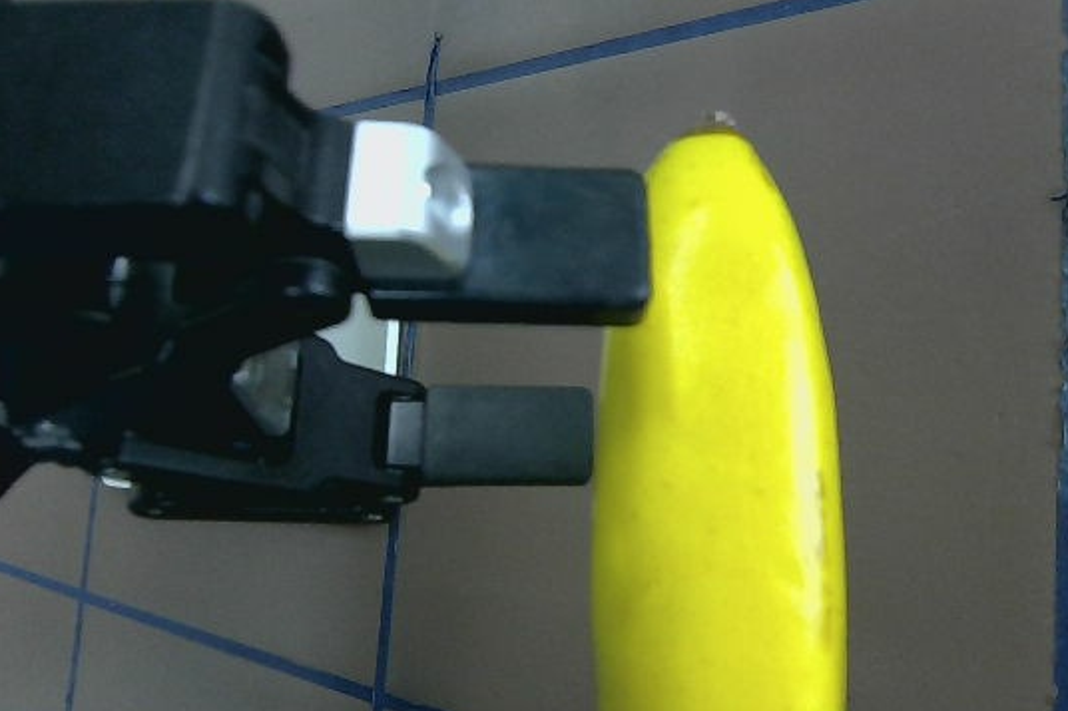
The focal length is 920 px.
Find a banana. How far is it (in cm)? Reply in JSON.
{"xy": [718, 546], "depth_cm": 13.0}
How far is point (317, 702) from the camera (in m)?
0.613
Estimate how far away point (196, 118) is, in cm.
11.6
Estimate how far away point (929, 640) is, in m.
0.392
